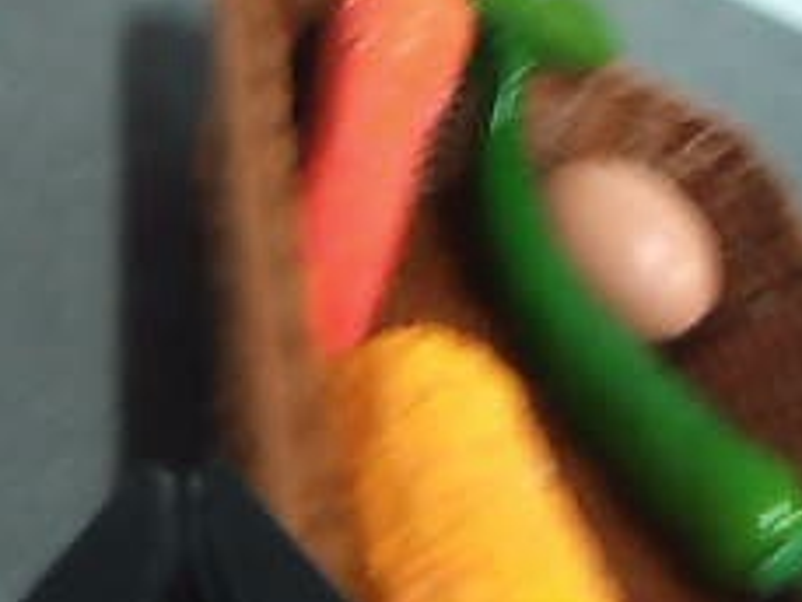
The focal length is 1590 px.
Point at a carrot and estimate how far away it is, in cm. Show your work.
Location: (379, 145)
Opposite edges: (314, 139), (427, 176)
Apparent span = sqrt((427 - 314)^2 + (176 - 139)^2) = 119 px
Physical span ≈ 2.9 cm
Distance = focal length * physical span / apparent span = 1590 * 2.9 / 119 = 38.7 cm
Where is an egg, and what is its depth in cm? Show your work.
Location: (632, 246)
Opposite edges: (570, 163), (706, 313)
Apparent span = sqrt((706 - 570)^2 + (313 - 163)^2) = 202 px
Physical span ≈ 5.6 cm
Distance = focal length * physical span / apparent span = 1590 * 5.6 / 202 = 44.1 cm
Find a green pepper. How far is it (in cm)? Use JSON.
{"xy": [611, 369], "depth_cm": 40.3}
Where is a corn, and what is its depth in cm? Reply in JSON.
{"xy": [502, 547], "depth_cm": 26.3}
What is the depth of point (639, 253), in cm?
43.9
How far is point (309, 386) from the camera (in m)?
0.28
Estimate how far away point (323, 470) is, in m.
0.27
